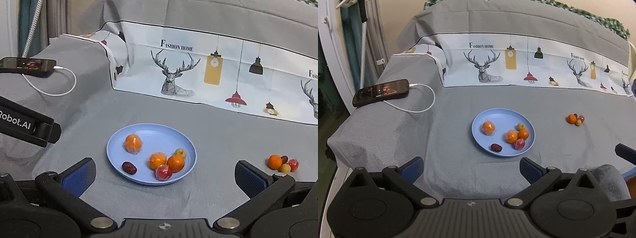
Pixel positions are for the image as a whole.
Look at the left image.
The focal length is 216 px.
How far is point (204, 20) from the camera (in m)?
0.76
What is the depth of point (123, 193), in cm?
37.8
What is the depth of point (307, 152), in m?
0.52
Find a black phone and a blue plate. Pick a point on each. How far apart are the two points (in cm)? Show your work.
Black phone: at (25, 65), depth ≈ 42.4 cm
Blue plate: at (144, 131), depth ≈ 53.7 cm
Offset in the image plane ≈ 32.2 cm
Depth offset = 53.7 − 42.4 = 11.3 cm
Total distance = √(offset in the image plane² + depth offset²) = √(32.2² + 11.3²) = 34.1 cm
